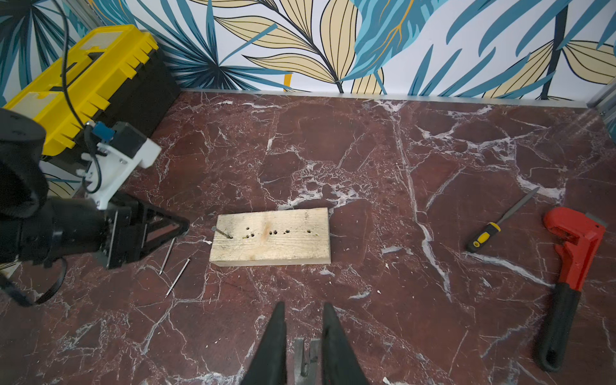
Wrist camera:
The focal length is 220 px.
[request] How long is the wooden block?
[A] 11.5 centimeters
[B] 20.0 centimeters
[reply] B
[request] What distance is there between the wooden block seen at column 285, row 237 and the yellow-black handle seen at column 475, row 243?
[A] 3.7 centimeters
[B] 14.8 centimeters
[C] 7.4 centimeters
[D] 29.7 centimeters
[reply] D
[request] What's the distance to the yellow-black handle from the camera position?
[A] 68.4 centimeters
[B] 98.0 centimeters
[C] 47.7 centimeters
[D] 33.3 centimeters
[reply] D
